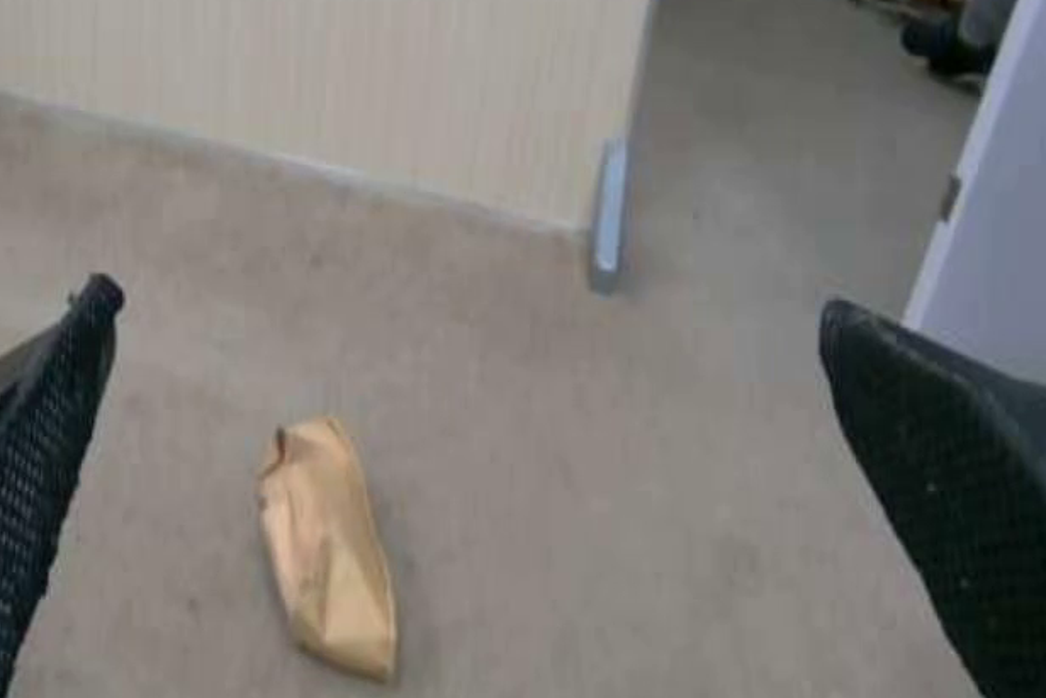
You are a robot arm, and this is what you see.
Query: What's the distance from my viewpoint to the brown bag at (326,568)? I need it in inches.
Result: 23.8 in
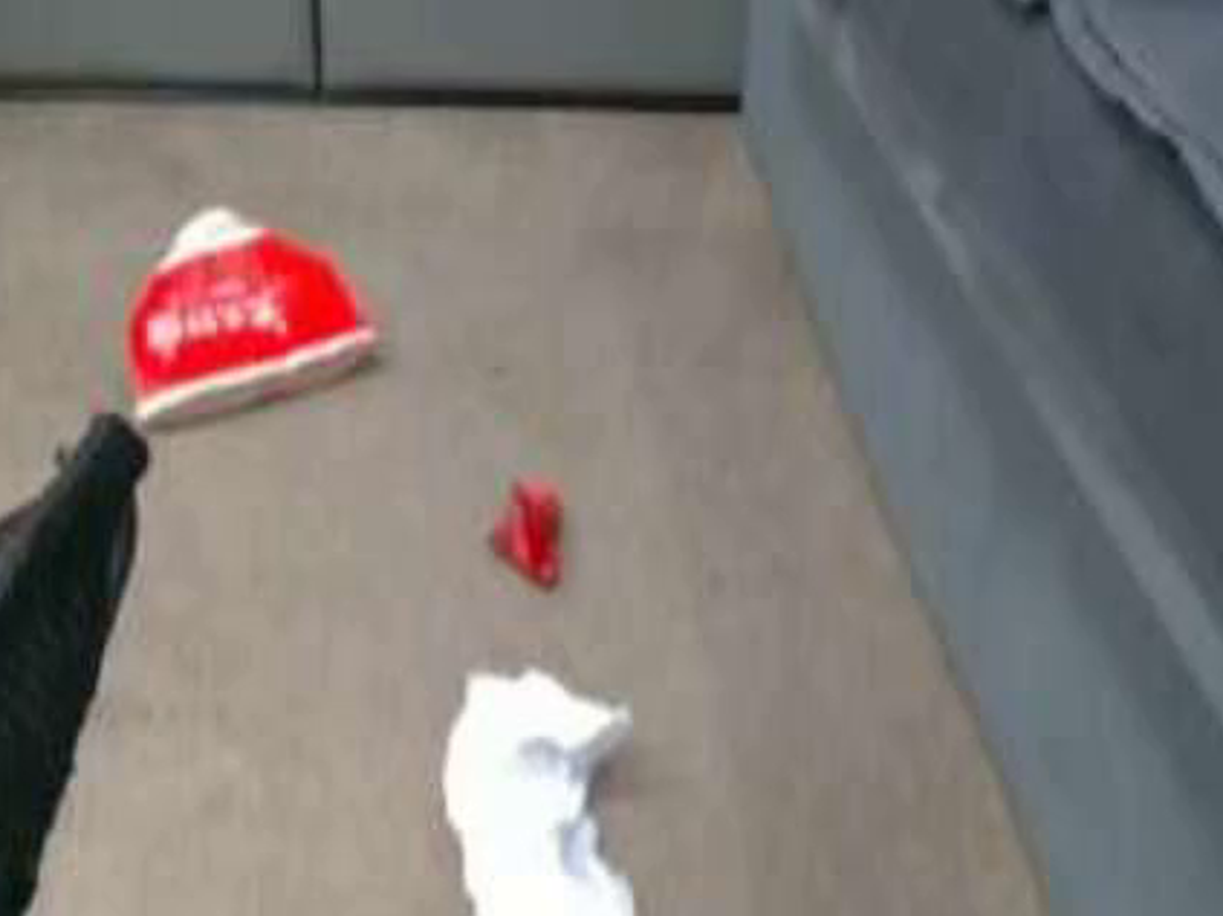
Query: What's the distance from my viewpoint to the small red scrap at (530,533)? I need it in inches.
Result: 32.7 in
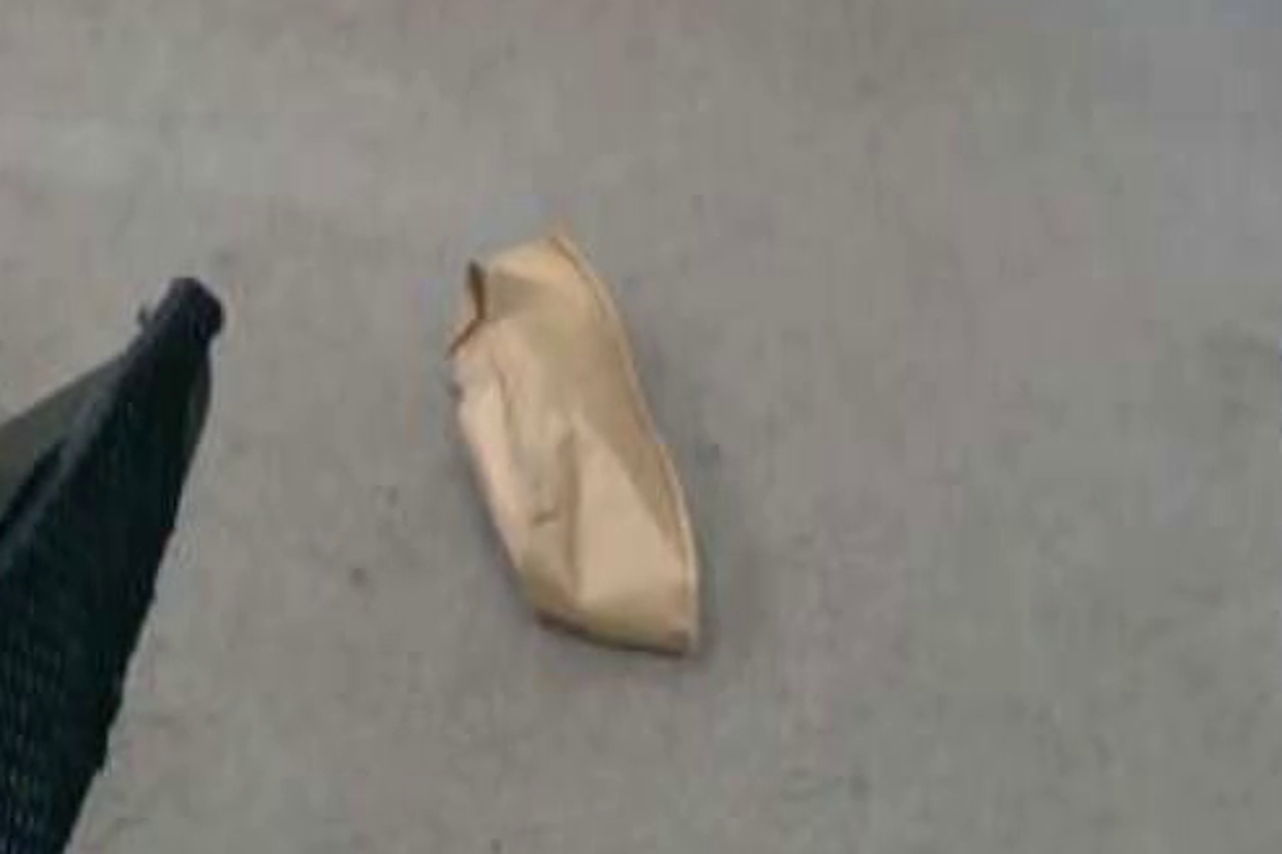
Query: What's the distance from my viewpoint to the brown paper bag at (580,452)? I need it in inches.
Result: 21.8 in
